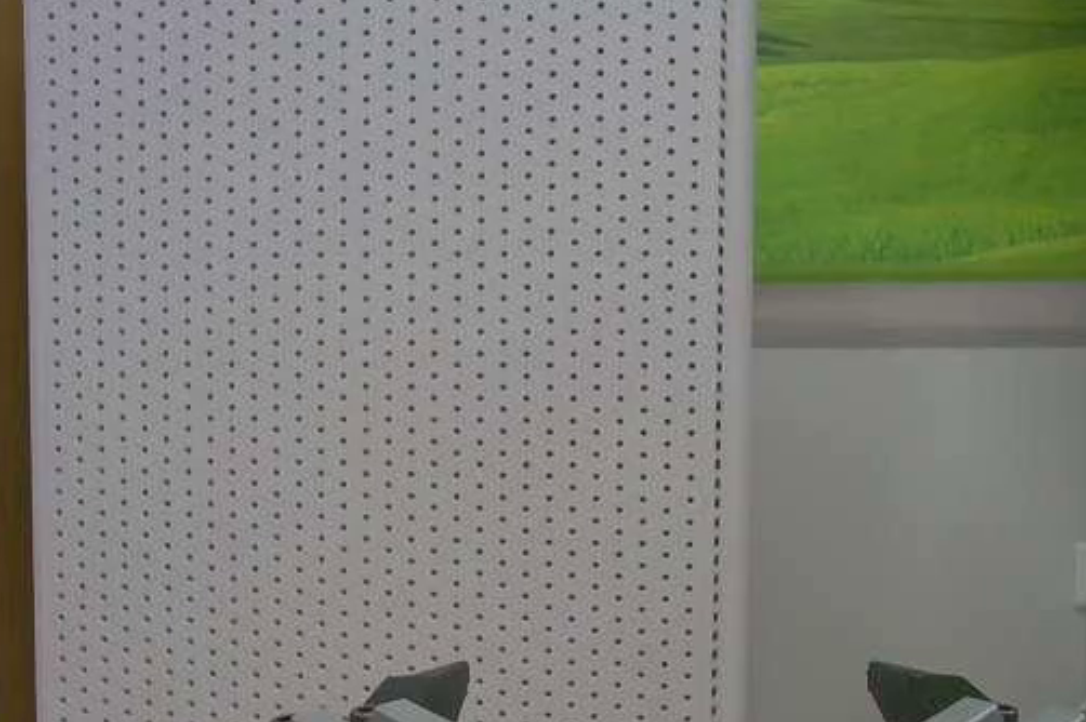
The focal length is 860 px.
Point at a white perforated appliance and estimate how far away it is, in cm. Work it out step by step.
Location: (366, 385)
Endpoints: (35, 471), (730, 471)
Span in pixels = 730 - 35 = 695 px
Real span ≈ 52.5 cm
Distance from the camera = focal length · real span / span in pixels = 860 · 52.5 / 695 = 65.0 cm
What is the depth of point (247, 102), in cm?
62.1
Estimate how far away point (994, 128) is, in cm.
109.2
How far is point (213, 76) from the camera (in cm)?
62.2
